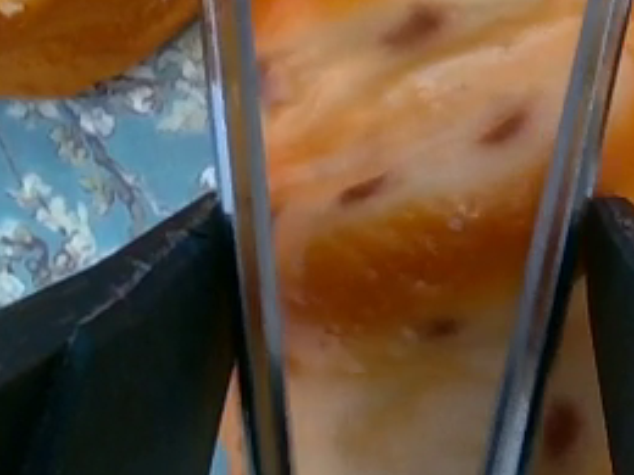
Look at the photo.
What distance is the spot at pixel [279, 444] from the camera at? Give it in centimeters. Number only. 15.2
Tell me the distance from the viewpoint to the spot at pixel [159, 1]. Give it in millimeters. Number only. 197
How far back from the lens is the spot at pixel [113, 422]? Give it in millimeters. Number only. 101
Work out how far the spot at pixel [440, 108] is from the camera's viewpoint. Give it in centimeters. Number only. 14.2
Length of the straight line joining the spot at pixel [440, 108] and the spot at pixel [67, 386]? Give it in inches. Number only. 2.9
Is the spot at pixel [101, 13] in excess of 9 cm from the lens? yes
